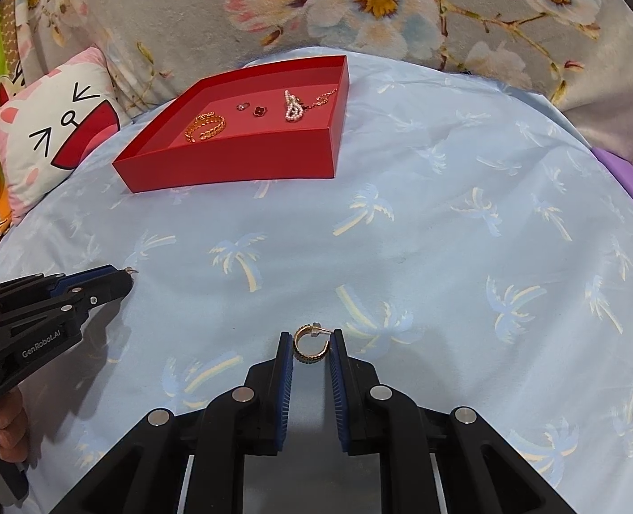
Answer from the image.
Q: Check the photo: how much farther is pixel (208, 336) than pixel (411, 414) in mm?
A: 73
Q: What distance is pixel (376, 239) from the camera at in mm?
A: 174
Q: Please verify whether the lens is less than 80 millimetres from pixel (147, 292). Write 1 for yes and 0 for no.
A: 0
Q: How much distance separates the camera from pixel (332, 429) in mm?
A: 101
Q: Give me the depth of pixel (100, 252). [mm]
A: 204
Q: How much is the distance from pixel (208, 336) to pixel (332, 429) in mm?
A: 81
